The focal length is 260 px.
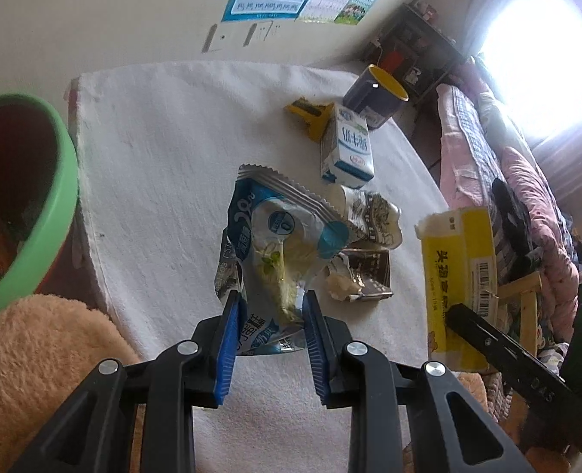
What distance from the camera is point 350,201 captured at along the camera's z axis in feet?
0.792

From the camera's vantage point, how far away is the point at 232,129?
265 mm

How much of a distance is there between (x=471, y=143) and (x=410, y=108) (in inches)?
55.32

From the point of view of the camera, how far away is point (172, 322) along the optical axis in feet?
0.541

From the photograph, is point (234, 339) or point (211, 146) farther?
point (211, 146)

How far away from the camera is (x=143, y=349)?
0.143m

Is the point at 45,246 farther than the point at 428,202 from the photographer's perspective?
No

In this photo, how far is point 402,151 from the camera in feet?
1.430

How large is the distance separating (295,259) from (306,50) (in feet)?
4.178

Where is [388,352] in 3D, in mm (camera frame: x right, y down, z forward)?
(104, 121, 246)

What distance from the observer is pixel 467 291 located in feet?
0.490

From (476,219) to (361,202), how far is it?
118 mm

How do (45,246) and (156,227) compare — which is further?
(156,227)

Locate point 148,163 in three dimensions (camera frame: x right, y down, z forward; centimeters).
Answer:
(-12.5, -6.5, 20.3)

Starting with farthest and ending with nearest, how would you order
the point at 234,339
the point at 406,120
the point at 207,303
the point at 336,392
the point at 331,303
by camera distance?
1. the point at 406,120
2. the point at 331,303
3. the point at 207,303
4. the point at 234,339
5. the point at 336,392

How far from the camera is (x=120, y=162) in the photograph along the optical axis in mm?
189

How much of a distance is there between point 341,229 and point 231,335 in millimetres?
75

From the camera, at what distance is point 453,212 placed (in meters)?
0.164

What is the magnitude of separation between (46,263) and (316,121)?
12.26 inches

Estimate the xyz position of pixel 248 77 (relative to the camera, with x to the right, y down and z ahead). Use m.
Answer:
(-0.057, -0.223, 0.318)

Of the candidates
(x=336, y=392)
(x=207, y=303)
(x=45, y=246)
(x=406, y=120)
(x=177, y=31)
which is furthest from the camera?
(x=406, y=120)

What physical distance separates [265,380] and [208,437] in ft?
0.208

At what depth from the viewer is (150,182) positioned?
19.7cm
